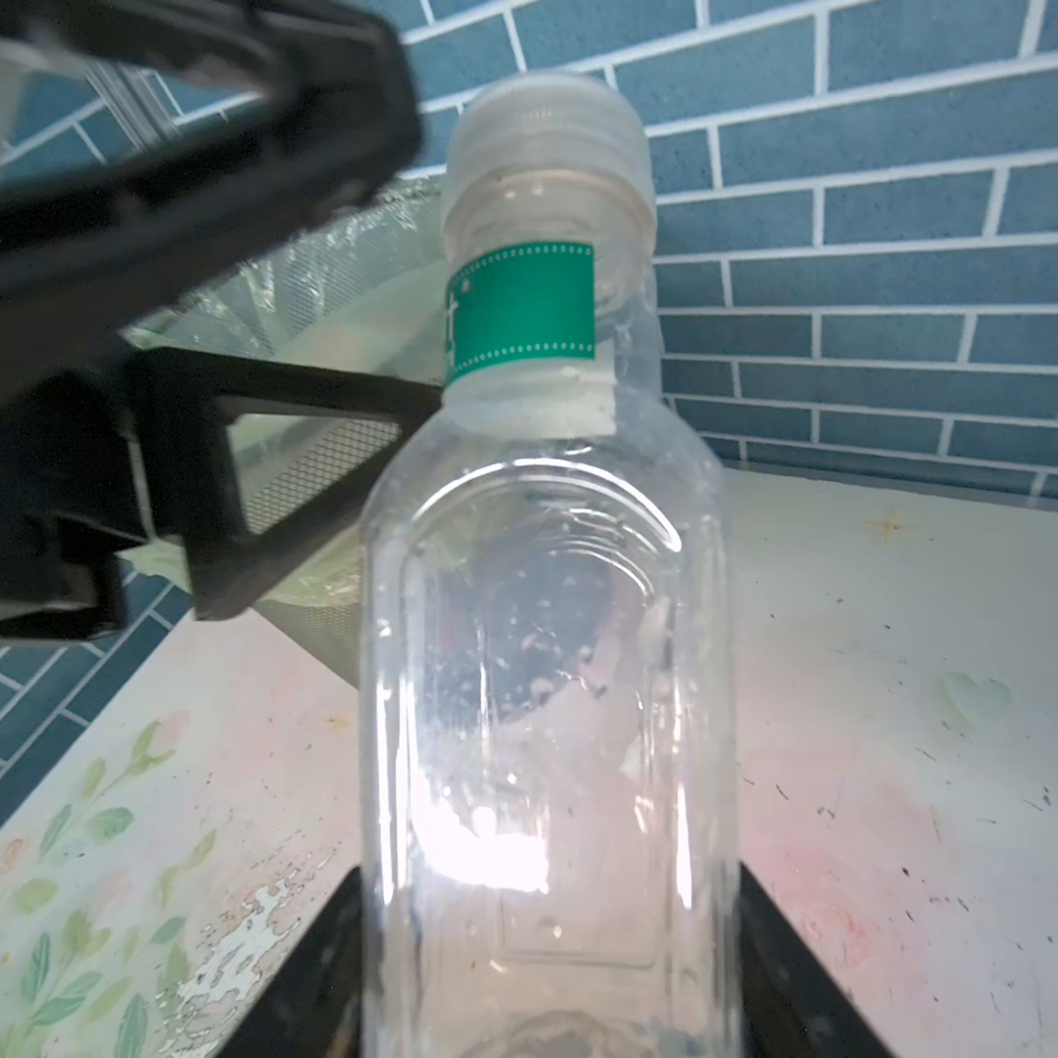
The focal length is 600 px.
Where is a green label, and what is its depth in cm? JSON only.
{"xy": [520, 299], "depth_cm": 9.3}
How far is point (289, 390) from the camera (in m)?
0.148
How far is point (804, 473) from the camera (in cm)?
51.7
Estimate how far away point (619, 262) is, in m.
0.101
